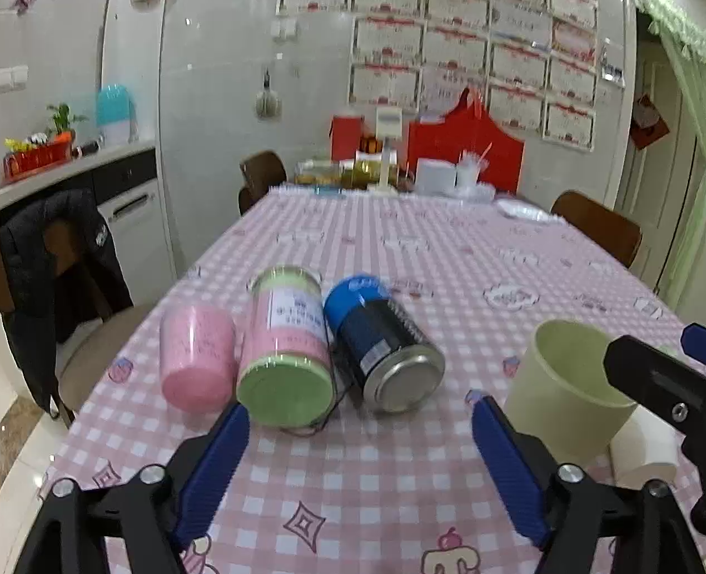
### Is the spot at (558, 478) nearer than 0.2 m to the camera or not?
Yep.

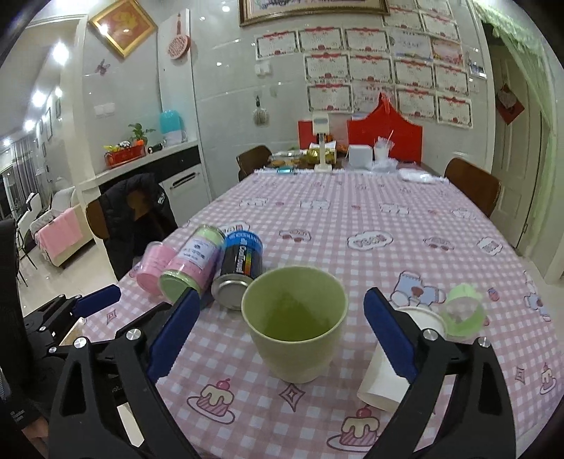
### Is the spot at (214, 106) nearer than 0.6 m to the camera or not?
Nope.

